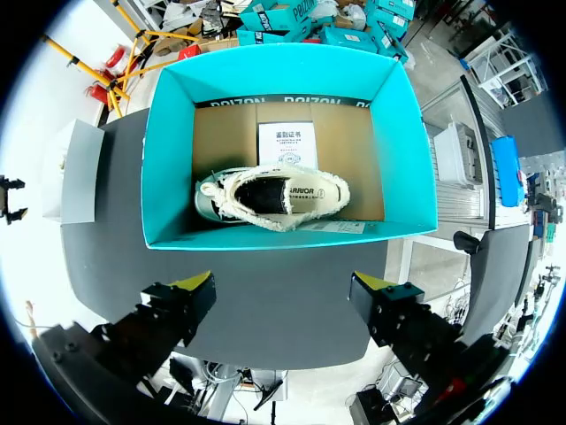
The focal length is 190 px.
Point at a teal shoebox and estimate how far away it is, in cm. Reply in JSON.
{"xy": [292, 71], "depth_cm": 25.1}
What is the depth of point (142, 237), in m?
0.347
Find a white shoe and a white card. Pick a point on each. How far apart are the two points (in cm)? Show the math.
White shoe: pixel (278, 197), depth ≈ 26.4 cm
White card: pixel (286, 142), depth ≈ 34.5 cm
Gap in the image plane ≈ 11.5 cm
Depth gap = 34.5 - 26.4 = 8.1 cm
Distance = √(gap in the image plane² + depth gap²) = √(11.5² + 8.1²) = 14.1 cm
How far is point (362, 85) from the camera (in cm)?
27.2
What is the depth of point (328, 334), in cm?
35.6
